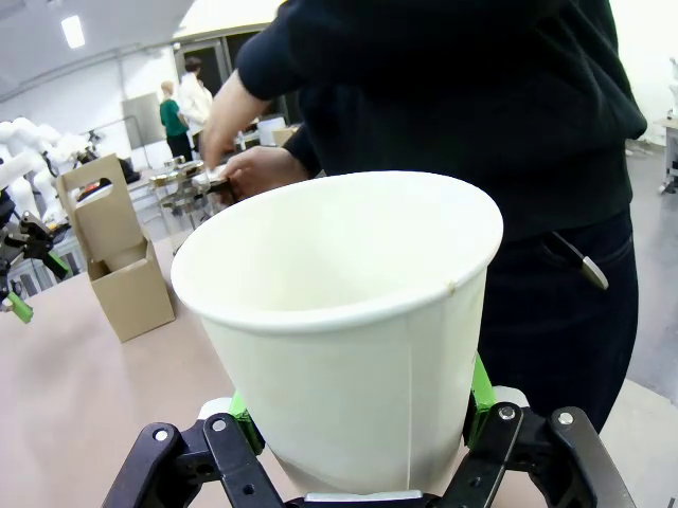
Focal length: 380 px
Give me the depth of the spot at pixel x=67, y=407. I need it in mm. roughly 325 mm
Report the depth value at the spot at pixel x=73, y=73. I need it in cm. roughly 443.0 cm
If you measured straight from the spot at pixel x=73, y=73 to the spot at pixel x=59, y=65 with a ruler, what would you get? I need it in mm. roughly 366 mm
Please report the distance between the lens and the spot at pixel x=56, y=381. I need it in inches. roughly 14.6 in
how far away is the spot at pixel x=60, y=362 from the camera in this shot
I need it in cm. roughly 41.0 cm
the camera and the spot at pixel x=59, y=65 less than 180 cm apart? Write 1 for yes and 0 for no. 0
